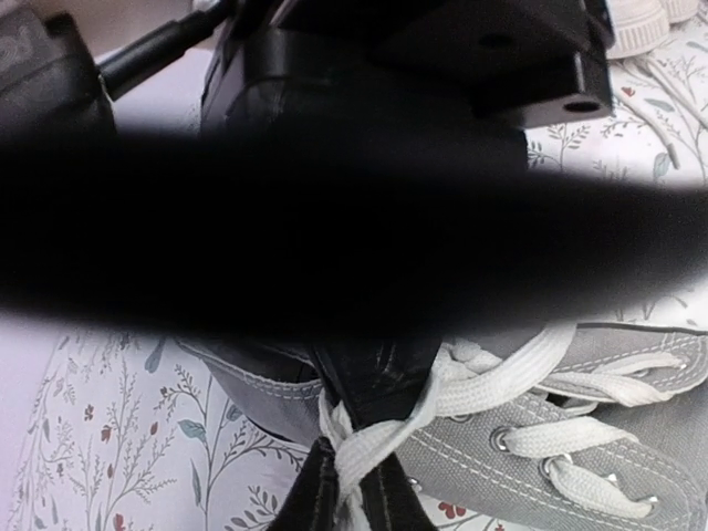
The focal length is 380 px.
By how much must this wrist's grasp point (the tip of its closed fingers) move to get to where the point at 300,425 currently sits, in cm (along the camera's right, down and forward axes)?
(-1.8, 0.5, 2.7)

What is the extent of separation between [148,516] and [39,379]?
268 mm

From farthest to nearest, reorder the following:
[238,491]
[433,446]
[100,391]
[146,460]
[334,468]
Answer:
[100,391] → [146,460] → [238,491] → [433,446] → [334,468]

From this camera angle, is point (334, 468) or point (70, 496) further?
point (70, 496)

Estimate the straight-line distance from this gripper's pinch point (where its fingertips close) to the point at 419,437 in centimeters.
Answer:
2.0

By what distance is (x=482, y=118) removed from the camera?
0.070m

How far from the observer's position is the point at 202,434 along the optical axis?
197 millimetres

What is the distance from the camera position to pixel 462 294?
87 mm

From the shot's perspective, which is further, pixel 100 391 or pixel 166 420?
pixel 100 391

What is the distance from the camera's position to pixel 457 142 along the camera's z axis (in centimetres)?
6.8

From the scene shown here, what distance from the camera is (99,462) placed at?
21.9 cm

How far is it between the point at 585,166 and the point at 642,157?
0.038 m

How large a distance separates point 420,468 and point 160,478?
18.5 centimetres

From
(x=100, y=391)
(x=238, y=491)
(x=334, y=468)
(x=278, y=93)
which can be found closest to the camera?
(x=278, y=93)

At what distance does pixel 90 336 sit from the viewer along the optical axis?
31.0cm

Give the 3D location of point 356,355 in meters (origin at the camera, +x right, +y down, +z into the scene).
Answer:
(0.001, 0.020, 0.078)

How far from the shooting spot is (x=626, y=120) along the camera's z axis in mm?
187

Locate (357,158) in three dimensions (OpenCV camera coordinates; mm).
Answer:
(1, -17, 61)

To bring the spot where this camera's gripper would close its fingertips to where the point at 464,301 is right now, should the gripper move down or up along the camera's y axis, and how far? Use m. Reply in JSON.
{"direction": "up", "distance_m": 0.042}

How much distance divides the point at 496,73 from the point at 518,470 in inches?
3.85

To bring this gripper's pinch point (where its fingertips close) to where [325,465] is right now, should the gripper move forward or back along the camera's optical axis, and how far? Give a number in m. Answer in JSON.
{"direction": "back", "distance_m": 0.017}

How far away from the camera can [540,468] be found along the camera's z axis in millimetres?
83

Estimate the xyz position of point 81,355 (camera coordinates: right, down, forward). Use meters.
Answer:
(-0.268, 0.095, 0.301)

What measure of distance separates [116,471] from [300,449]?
16.1cm

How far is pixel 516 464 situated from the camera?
0.087m

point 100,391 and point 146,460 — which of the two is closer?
point 146,460

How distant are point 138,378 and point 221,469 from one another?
0.115 m
